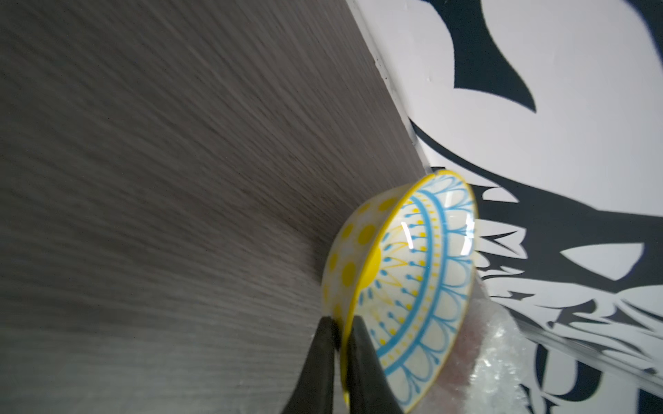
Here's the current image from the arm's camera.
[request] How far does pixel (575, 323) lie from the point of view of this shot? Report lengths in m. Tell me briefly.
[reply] The distance from the camera to pixel (575, 323) is 0.547m.
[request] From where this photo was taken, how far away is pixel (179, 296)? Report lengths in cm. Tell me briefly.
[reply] In camera coordinates, pixel (179, 296) has a depth of 8.8cm.
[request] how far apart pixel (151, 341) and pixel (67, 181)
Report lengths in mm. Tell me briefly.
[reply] Measured point to point, pixel (151, 341) and pixel (67, 181) are 56mm apart.
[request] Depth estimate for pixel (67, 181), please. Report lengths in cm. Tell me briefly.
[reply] The camera sees pixel (67, 181) at a depth of 6.6cm.
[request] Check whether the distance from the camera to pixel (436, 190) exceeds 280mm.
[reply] no
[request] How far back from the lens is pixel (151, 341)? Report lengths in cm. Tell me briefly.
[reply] Looking through the camera, pixel (151, 341) is about 8.3cm away.
